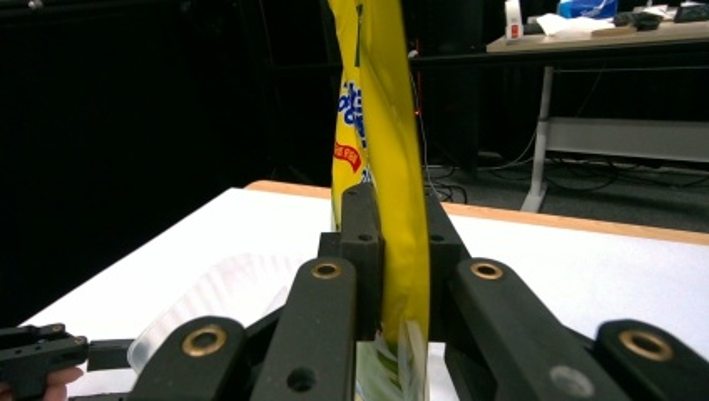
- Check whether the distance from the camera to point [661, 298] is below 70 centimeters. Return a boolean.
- True
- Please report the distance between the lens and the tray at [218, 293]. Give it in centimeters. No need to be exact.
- I'd say 33 centimeters.
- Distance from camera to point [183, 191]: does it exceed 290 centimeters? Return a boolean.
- False
